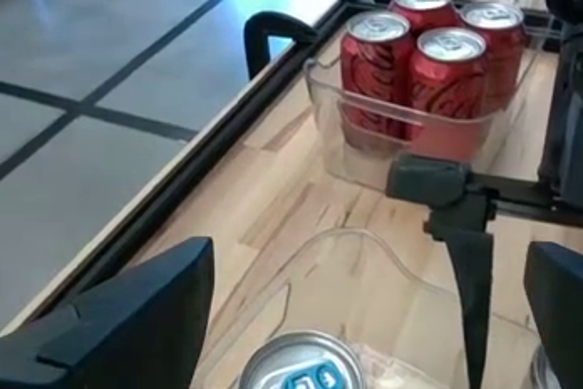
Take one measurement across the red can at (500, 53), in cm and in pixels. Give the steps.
Actual size ≈ 8.9 cm
Edge pixels: (489, 3), (510, 98)
Apparent size = √((510 − 489)² + (98 − 3)²) = 97 px
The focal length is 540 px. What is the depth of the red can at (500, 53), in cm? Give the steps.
Distance from the camera = focal length × actual size / apparent size = 540 × 8.9 / 97 = 49.5 cm
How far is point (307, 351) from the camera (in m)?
0.23
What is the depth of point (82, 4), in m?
2.91
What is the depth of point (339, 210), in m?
0.48
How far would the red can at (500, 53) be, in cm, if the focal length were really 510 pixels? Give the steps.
Distance from the camera = focal length × actual size / apparent size = 510 × 8.9 / 97 = 46.8 cm
